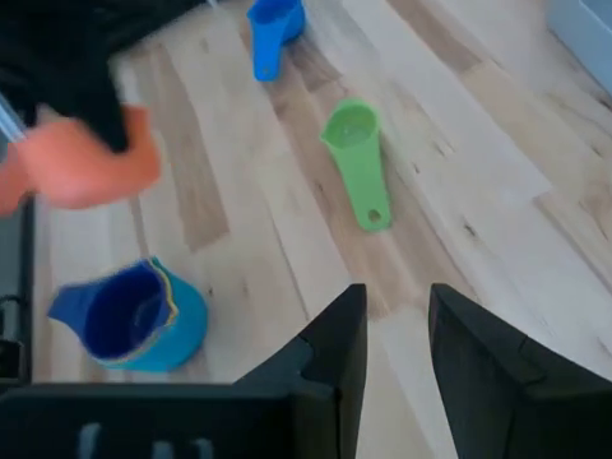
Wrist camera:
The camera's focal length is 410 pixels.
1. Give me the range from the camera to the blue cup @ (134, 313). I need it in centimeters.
35.7 cm
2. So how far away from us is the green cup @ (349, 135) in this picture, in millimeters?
395 mm
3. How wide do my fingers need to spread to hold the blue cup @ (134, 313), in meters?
0.097 m
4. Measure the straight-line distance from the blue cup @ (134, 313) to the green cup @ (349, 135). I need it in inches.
9.9 in
